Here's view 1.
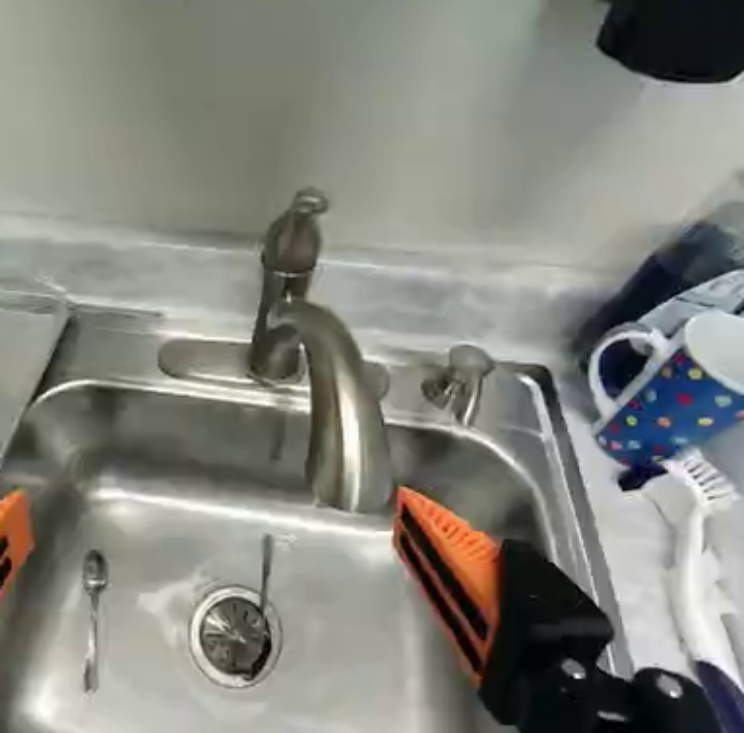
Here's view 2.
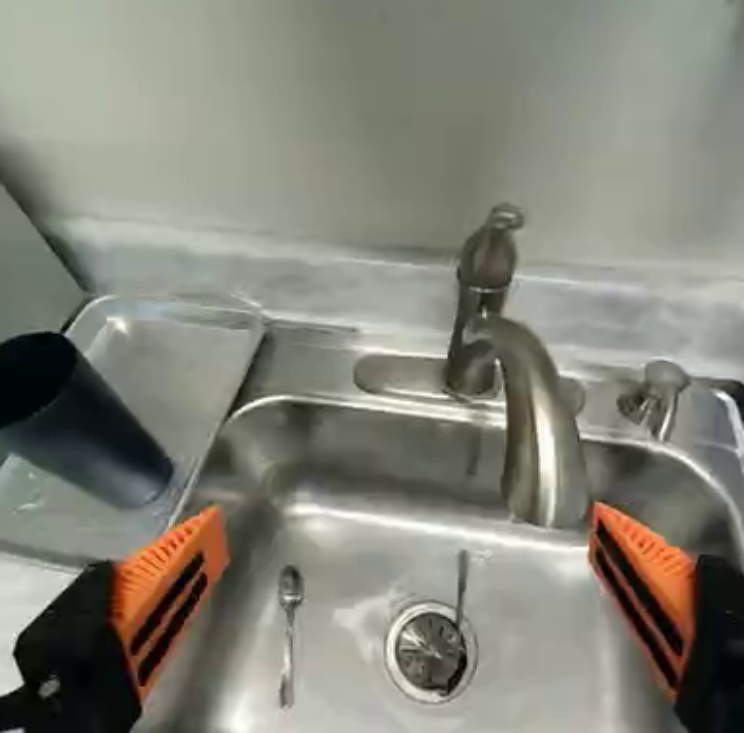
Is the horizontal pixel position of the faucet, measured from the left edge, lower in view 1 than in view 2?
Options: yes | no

yes

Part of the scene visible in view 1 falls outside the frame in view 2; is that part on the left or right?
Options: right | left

right

